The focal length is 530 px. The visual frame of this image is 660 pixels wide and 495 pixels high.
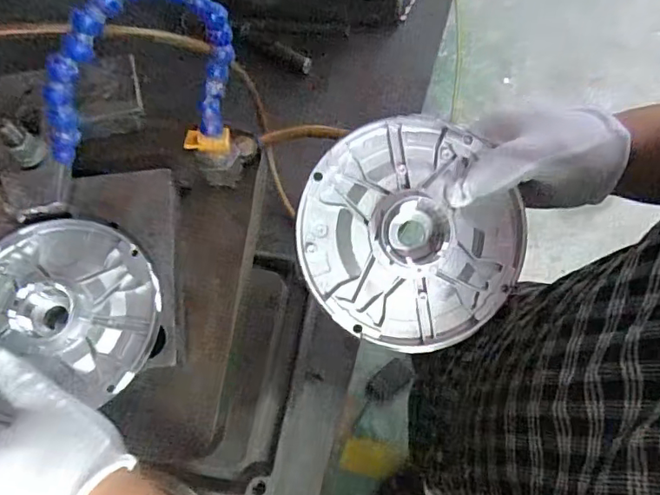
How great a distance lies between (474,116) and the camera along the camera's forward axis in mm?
1643

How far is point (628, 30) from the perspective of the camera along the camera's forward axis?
1.681m

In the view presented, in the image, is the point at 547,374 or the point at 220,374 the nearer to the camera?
the point at 547,374

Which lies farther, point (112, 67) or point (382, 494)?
point (382, 494)

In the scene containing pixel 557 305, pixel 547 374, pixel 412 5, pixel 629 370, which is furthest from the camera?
pixel 412 5

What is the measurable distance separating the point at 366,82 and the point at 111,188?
2.074ft

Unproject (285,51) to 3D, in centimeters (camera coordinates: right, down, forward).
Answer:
(-7.0, -31.8, 88.9)

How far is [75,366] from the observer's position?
352mm

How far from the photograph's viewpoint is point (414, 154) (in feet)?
1.067

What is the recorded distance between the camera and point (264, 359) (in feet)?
2.101

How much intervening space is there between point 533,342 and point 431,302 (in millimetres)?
86

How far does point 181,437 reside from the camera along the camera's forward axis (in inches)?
14.17

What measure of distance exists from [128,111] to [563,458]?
0.391 m

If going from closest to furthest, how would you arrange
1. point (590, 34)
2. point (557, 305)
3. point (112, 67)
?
point (557, 305) → point (112, 67) → point (590, 34)

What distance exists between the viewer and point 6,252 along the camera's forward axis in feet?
1.259

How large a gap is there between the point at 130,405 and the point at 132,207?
145 mm

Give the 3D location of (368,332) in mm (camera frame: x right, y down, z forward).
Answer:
(24, 52, 314)

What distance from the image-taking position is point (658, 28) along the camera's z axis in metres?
1.683

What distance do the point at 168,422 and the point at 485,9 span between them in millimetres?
1753

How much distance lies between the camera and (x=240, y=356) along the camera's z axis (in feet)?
2.059

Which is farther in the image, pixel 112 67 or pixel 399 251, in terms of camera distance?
pixel 112 67

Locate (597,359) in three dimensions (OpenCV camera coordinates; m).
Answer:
(0.146, 0.062, 0.275)

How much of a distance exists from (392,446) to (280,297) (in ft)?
2.424
